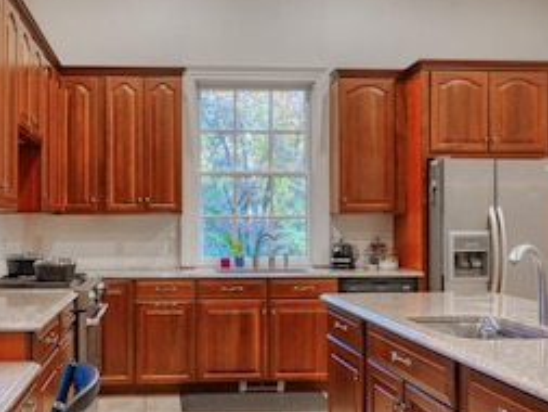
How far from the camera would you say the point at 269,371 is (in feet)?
14.9

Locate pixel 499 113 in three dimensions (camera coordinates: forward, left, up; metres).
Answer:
(4.82, -1.61, 0.66)

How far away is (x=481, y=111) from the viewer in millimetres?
4795

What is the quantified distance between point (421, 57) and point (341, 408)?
343 centimetres

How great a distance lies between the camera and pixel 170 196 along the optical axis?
479cm

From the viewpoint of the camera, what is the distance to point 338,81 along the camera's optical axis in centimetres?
509

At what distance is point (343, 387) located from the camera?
2.97 meters

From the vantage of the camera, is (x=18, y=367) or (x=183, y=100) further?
(x=183, y=100)

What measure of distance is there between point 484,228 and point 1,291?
3.28 metres

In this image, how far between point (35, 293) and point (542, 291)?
2.37 meters

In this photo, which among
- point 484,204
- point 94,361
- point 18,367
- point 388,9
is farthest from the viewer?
point 388,9

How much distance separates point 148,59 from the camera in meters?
4.98

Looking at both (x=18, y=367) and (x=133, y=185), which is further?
(x=133, y=185)

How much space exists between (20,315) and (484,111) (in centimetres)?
369

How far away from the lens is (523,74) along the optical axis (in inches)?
191

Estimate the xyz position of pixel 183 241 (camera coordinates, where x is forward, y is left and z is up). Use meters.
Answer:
(4.96, 0.77, -0.30)

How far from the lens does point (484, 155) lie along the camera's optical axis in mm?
4796

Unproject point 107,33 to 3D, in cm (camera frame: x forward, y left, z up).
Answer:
(492, 138, 139)

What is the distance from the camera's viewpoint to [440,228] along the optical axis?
456 cm

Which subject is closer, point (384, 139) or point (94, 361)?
point (94, 361)

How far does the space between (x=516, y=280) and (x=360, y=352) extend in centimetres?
229

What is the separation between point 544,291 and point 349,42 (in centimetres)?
344

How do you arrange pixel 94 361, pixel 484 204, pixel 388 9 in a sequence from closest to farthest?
pixel 94 361 → pixel 484 204 → pixel 388 9
